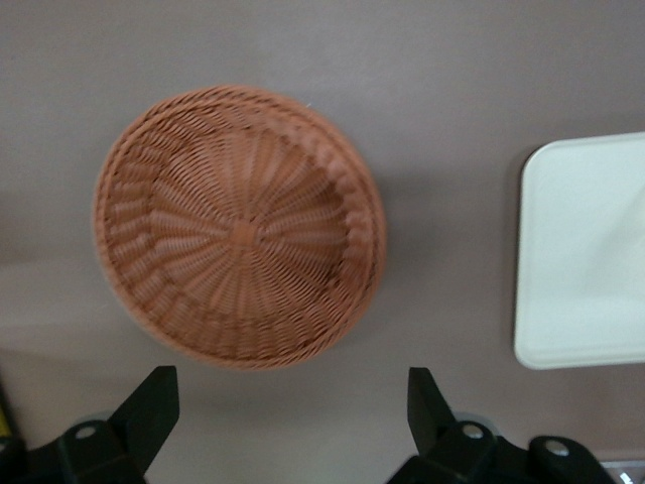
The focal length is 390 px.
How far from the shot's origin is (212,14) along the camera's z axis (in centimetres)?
37.4

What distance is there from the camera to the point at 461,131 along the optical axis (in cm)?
39.9

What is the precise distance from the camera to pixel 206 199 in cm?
42.1

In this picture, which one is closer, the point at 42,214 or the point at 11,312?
the point at 42,214

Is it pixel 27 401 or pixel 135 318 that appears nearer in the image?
pixel 135 318

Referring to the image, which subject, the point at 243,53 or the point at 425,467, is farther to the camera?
the point at 243,53

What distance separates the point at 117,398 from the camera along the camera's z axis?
522 mm

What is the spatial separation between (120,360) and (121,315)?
6.7cm

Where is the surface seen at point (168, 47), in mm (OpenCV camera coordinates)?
(-155, -197, 385)

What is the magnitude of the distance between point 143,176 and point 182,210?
5.1 centimetres

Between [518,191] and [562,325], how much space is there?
0.176 m

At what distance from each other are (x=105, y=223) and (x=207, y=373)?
0.229 m

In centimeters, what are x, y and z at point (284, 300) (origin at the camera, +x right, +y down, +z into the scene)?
(-4.7, 6.2, 45.2)

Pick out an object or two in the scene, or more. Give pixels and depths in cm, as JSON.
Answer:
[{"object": "tray", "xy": [585, 253], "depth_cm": 43.3}]

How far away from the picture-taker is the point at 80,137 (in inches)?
16.38

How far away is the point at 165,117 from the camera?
1.173 feet

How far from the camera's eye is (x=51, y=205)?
441mm

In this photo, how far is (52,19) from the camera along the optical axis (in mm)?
382
